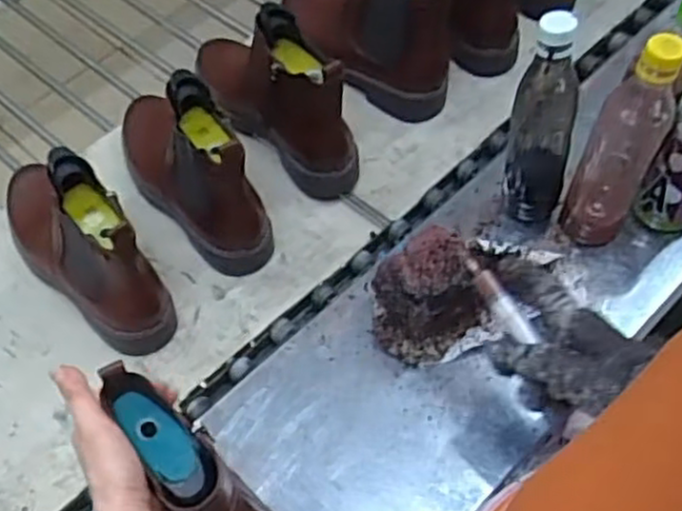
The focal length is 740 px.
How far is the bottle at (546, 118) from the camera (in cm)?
68.3
